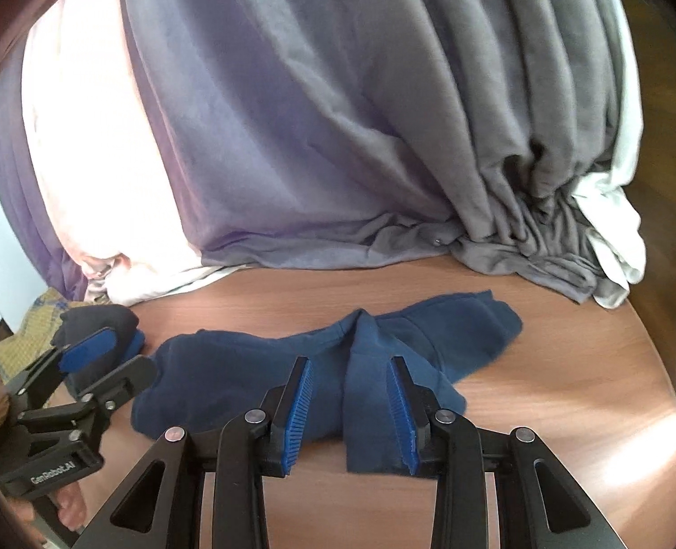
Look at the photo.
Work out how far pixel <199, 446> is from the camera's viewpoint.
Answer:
61 millimetres
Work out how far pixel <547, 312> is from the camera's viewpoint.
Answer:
285 millimetres
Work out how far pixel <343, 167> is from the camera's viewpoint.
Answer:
410 millimetres
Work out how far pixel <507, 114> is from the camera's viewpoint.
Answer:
199 millimetres
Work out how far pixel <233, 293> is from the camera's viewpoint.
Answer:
475 millimetres
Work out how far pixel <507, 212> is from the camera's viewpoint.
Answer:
307 millimetres
